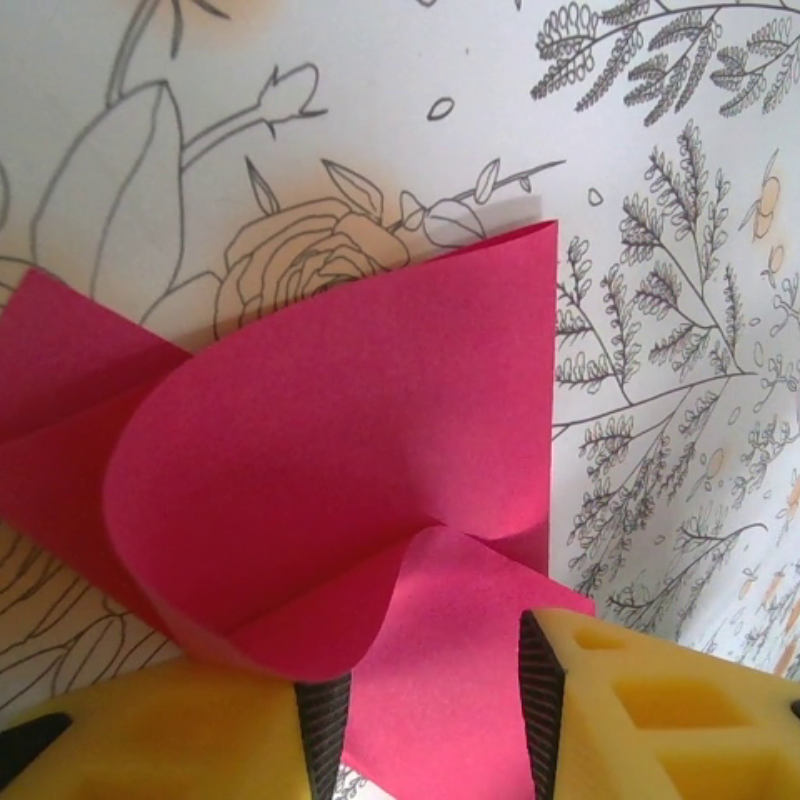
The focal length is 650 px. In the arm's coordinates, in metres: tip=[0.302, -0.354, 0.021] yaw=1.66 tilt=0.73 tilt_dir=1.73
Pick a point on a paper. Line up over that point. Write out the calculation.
Paper: at (375, 400)
Spot straight below the gripper: (399, 617)
Gap right in the image ≈ -0.002 m
Gap up in the image ≈ 0.036 m
Image right, in the arm's axes = (cos(yaw), sin(yaw)) = (cos(1.66), sin(1.66)) = (-0.089, 0.996)
Image up, in the arm's axes = (-sin(yaw), cos(yaw)) = (-0.996, -0.089)
Move = gap right × image right + gap up × image up = -0.002 × (-0.089, 0.996) + 0.036 × (-0.996, -0.089) = (-0.036, -0.005) m
Goal = tip + move = (0.302, -0.354) + (-0.036, -0.005) = (0.266, -0.359) m
Distance to move = √((-0.036)² + (-0.005)²) = 0.036 m
Lined up before the move (within 0.02 m)? 0.036 ≥ 0.02, so no
